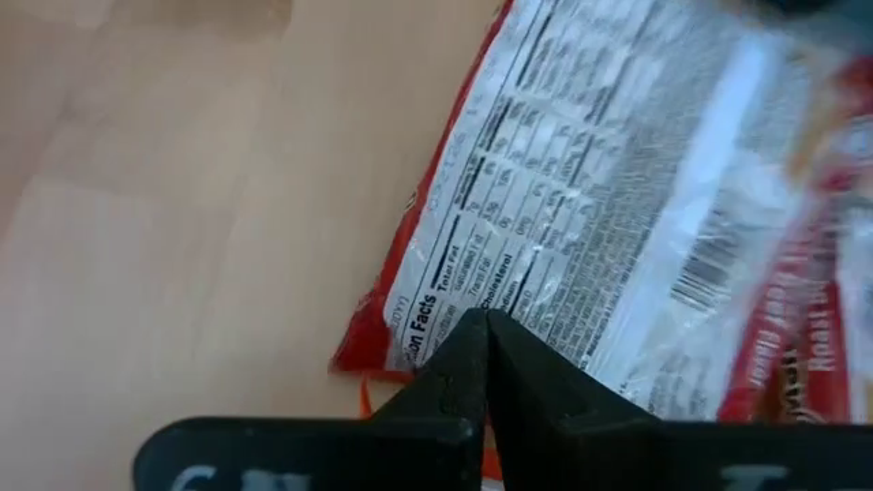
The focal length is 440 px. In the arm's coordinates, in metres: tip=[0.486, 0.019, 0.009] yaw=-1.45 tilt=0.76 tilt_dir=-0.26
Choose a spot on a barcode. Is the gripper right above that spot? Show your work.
Barcode: at (699, 288)
Where the gripper would land: (462, 335)
Error right in the image: about 0.050 m
Error up in the image: about 0.009 m
Image right, in the arm's axes = (cos(yaw), sin(yaw)) = (cos(-1.45), sin(-1.45)) = (0.121, -0.993)
Image up, in the arm's axes = (-sin(yaw), cos(yaw)) = (0.993, 0.121)
Move = error right * image right + error up * image up = 0.050 * (0.121, -0.993) + 0.009 * (0.993, 0.121) = (0.015, -0.049) m
Target = tip + move = (0.486, 0.019) + (0.015, -0.049) = (0.501, -0.030) m
Distance to move = sqrt(0.015^2 + (-0.049)^2) = 0.051 m
Lined up (within 0.02 m)? 0.051 >= 0.02, so no
